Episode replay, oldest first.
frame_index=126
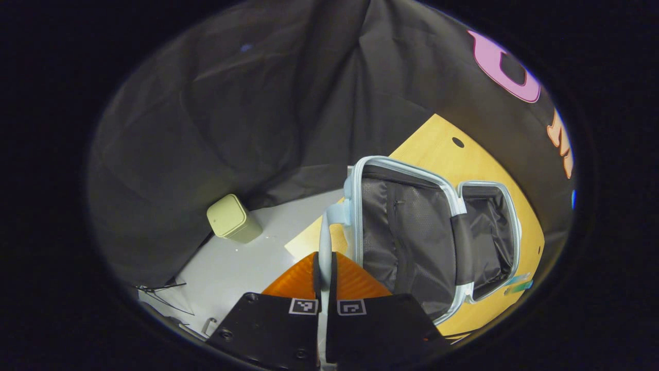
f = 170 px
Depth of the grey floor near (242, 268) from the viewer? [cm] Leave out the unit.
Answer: 80.7
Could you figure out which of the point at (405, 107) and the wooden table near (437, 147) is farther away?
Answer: point at (405, 107)
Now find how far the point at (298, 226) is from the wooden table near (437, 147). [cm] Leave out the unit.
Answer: 86.4
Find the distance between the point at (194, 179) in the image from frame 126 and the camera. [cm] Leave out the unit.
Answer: 42.7
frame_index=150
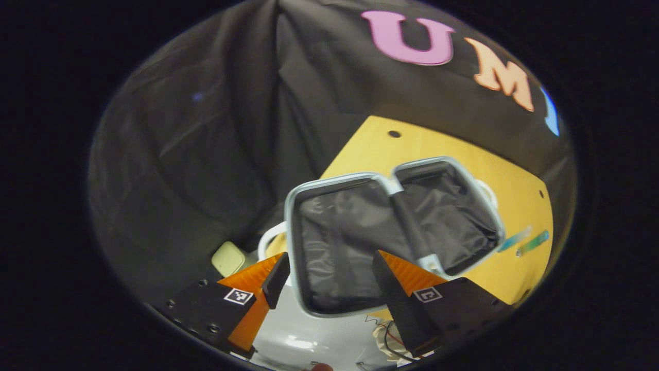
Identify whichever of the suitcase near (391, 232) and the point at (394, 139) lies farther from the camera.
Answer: point at (394, 139)
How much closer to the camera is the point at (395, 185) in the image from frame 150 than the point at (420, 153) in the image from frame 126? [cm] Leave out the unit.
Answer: 7.2
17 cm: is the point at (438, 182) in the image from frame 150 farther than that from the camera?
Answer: Yes
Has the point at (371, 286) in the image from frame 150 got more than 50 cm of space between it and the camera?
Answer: No
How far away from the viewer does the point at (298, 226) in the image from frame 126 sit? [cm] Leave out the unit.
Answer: 96.5
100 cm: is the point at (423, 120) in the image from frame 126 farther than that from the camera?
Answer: No
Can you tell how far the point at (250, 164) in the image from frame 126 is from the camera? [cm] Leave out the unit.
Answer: 58.7
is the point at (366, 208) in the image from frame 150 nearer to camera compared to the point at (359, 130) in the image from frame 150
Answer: Yes
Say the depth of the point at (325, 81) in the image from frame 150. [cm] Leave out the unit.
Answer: 58.0
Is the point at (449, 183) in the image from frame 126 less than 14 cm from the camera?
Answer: No
